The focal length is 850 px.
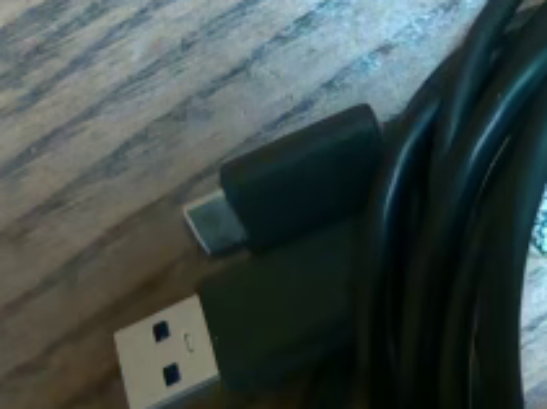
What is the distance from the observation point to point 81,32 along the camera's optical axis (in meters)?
0.118

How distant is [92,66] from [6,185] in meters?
0.019

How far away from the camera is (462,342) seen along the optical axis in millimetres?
94

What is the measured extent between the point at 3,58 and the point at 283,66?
0.036m

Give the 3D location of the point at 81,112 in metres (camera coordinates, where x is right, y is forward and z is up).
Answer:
(-0.024, 0.118, 0.012)

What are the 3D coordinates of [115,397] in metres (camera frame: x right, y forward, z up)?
(-0.020, 0.118, -0.025)

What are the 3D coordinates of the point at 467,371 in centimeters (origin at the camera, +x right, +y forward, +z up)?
(2.2, 9.5, -1.9)

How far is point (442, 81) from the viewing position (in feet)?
0.322

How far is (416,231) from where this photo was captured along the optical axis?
9.8cm

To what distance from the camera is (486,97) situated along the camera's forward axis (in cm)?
9.0

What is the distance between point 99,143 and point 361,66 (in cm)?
3.6

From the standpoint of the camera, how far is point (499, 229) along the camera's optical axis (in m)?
0.088

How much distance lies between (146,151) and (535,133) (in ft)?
0.177

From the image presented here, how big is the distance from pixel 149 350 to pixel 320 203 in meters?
0.029

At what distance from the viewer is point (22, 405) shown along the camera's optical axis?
11.9 centimetres

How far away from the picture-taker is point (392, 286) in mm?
100

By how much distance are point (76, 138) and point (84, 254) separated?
0.050ft

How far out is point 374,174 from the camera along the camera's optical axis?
0.106 meters
